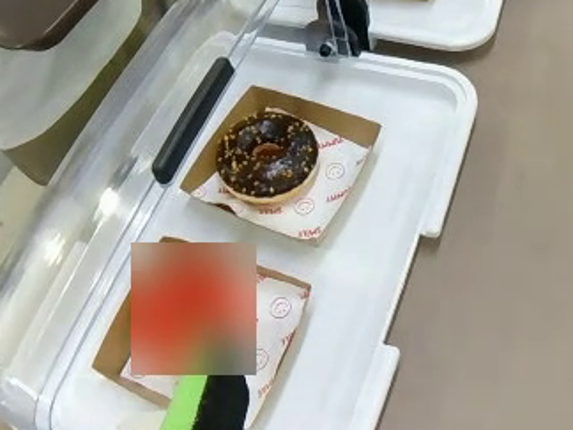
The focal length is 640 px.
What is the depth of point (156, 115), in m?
0.399
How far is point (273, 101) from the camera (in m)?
0.610
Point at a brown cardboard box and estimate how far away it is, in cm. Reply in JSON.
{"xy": [112, 358], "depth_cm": 47.0}
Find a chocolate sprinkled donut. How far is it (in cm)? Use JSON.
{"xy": [269, 154], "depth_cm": 56.9}
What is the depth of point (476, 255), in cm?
52.3
